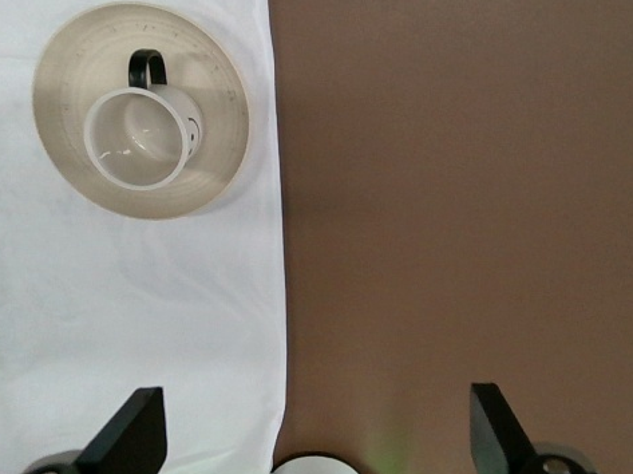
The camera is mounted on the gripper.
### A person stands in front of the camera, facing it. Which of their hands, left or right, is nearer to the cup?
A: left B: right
B

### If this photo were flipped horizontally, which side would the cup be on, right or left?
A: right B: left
A

